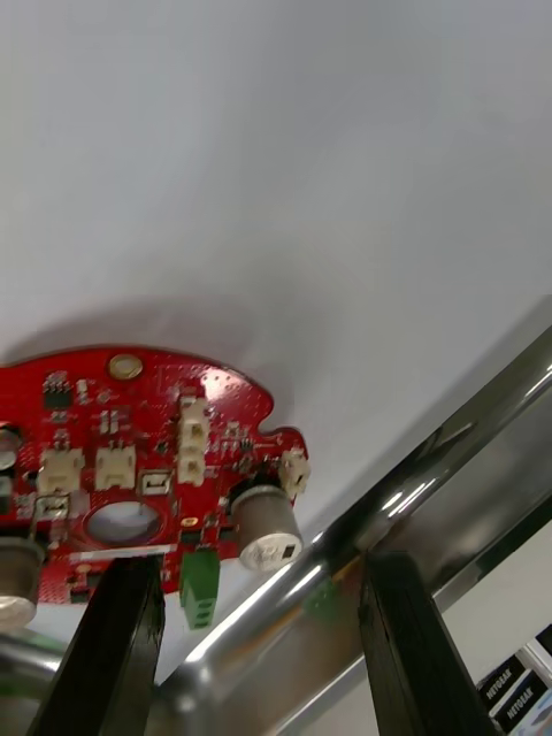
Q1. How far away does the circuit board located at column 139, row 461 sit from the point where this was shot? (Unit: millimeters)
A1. About 104 millimeters.

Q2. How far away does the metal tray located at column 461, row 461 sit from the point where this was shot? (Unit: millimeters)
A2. About 137 millimeters.

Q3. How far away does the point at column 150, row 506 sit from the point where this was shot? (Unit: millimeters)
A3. About 114 millimeters.

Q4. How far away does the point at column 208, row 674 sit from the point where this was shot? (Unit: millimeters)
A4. About 155 millimeters.

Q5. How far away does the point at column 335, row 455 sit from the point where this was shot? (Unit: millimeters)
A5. About 134 millimeters.

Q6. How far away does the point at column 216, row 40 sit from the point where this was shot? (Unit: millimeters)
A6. About 84 millimeters.

